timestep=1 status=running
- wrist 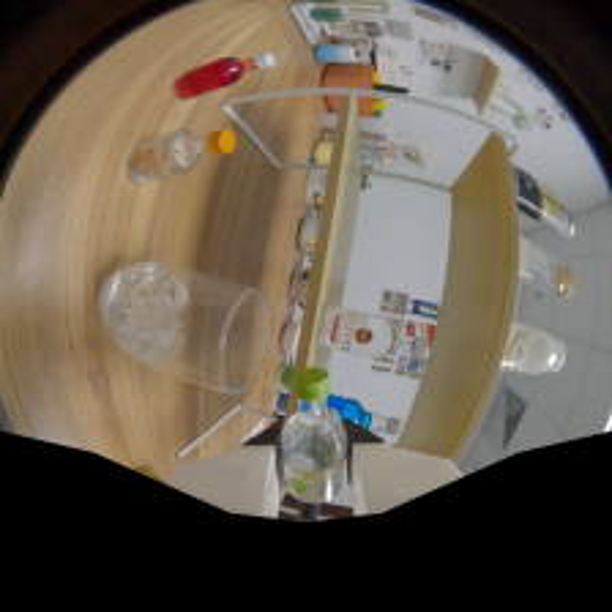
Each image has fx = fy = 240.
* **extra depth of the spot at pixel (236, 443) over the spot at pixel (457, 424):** 28.0 centimeters
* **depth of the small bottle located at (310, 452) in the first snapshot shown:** 9.8 centimeters
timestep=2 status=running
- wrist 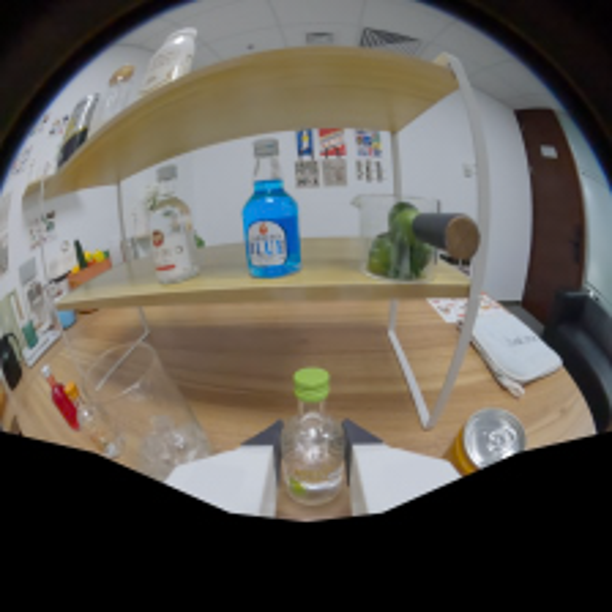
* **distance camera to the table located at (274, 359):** 33.9 centimeters
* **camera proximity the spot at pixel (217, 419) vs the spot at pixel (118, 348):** the spot at pixel (118, 348)
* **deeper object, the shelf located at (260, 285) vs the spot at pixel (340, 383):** the spot at pixel (340, 383)
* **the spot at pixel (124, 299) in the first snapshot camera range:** 11.8 centimeters
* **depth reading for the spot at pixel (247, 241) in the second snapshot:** 15.5 centimeters
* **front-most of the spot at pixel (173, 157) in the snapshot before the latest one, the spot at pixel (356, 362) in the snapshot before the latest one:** the spot at pixel (173, 157) in the snapshot before the latest one
